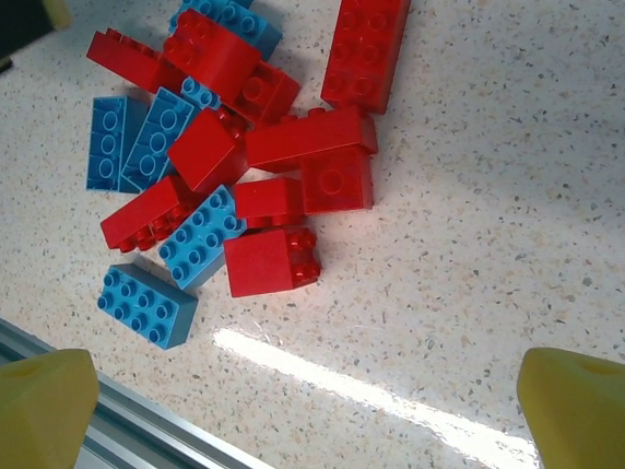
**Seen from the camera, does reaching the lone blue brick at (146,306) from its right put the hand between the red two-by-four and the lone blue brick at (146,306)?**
Yes.

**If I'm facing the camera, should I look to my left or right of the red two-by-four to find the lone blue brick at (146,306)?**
Right.

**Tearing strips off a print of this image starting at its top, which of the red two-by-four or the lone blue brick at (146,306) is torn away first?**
The red two-by-four.

